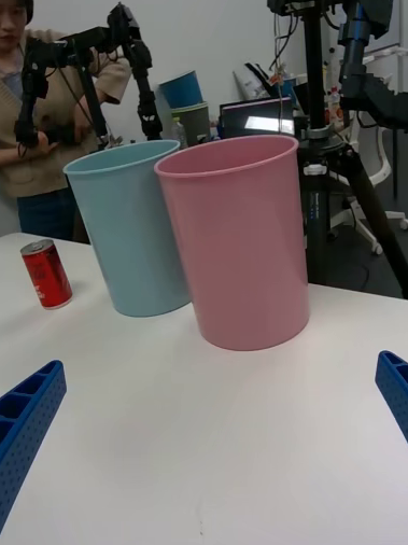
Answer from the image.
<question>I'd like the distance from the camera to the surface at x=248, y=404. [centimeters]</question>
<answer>About 42.4 centimeters.</answer>
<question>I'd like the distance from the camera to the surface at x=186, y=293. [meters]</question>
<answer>About 0.616 meters.</answer>
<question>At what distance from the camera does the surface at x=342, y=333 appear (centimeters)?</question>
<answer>About 48.9 centimeters.</answer>
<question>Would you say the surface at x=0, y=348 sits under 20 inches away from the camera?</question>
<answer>No.</answer>
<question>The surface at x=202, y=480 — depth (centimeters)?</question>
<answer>About 36.0 centimeters.</answer>
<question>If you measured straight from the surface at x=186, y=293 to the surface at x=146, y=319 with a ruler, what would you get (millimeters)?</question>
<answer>About 67 millimeters.</answer>
